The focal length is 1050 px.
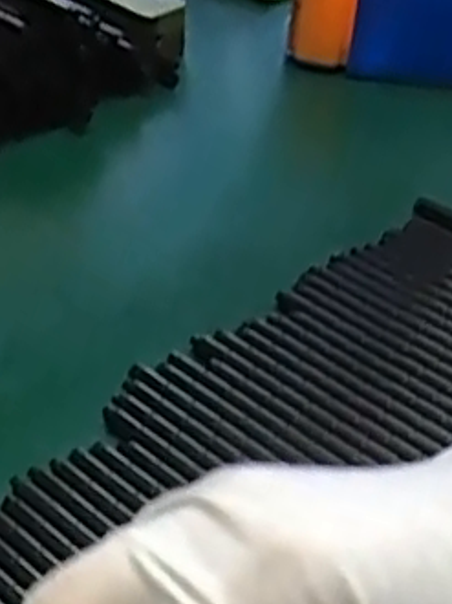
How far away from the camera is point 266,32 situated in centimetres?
76.0

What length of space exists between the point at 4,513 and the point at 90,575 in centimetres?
17.0

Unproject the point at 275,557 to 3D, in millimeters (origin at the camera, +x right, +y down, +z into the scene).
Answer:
(9, 45, 185)

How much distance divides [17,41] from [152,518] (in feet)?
1.34

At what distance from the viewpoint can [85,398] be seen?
0.41 meters

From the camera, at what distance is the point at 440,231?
504 mm

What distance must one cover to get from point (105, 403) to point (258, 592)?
227 millimetres

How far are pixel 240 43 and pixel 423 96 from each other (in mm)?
189

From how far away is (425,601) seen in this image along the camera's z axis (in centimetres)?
19.1

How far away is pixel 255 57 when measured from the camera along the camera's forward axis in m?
0.79

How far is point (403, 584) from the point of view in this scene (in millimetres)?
191

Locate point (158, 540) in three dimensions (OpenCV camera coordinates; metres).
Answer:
(-0.013, 0.046, 0.200)

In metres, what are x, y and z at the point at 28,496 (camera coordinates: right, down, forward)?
(-0.070, 0.069, 0.363)

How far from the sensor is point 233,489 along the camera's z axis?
0.681ft

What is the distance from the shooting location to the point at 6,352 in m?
0.44

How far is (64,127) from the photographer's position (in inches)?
22.87

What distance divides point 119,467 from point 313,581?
0.20 metres

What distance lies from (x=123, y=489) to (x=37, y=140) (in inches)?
10.51
